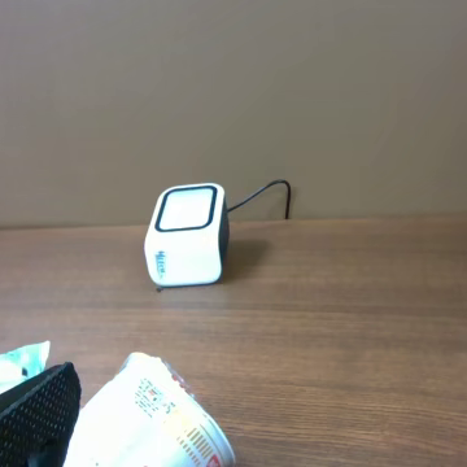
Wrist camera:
**How far forward of the tool tip is the white barcode scanner, along the tool axis? [cm] Reply in plain English.**
About 36.4 centimetres along the axis.

**Left or right of the gripper: the white barcode scanner? Reply in plain English.**
Left, that's it.

